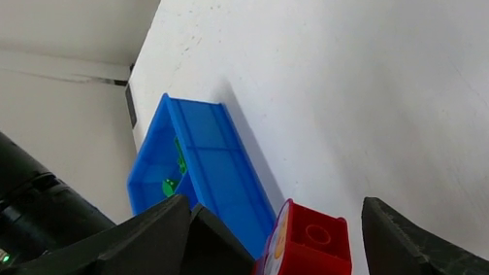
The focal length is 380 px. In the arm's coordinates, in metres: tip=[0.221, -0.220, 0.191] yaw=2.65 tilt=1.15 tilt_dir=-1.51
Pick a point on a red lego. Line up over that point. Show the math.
Red lego: pixel (307, 270)
Where the gripper would land: (480, 188)
Error right in the picture ≈ -0.001 m
Error up in the picture ≈ -0.029 m
Picture right, in the arm's axes = (cos(yaw), sin(yaw)) = (cos(2.65), sin(2.65)) = (-0.882, 0.472)
Picture up, in the arm's axes = (-sin(yaw), cos(yaw)) = (-0.472, -0.882)
Move = error right × picture right + error up × picture up = -0.001 × (-0.882, 0.472) + (-0.029) × (-0.472, -0.882) = (0.015, 0.025) m
New position = tip + move = (0.221, -0.220) + (0.015, 0.025) = (0.236, -0.195) m
Distance to move = √(0.015² + 0.025²) = 0.029 m
Lined up already (within 0.02 m)? 0.029 ≥ 0.02, so no
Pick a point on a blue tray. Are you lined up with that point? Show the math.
Blue tray: pixel (220, 179)
Where the gripper would land: (480, 188)
Error right in the picture ≈ -0.263 m
Error up in the picture ≈ 0.000 m
Picture right, in the arm's axes = (cos(yaw), sin(yaw)) = (cos(2.65), sin(2.65)) = (-0.882, 0.472)
Picture up, in the arm's axes = (-sin(yaw), cos(yaw)) = (-0.472, -0.882)
Move = error right × picture right + error up × picture up = -0.263 × (-0.882, 0.472) + 0.000 × (-0.472, -0.882) = (0.232, -0.124) m
New position = tip + move = (0.221, -0.220) + (0.232, -0.124) = (0.453, -0.344) m
Distance to move = √(0.232² + (-0.124)²) = 0.263 m
Lined up (within 0.02 m)? 0.263 ≥ 0.02, so no
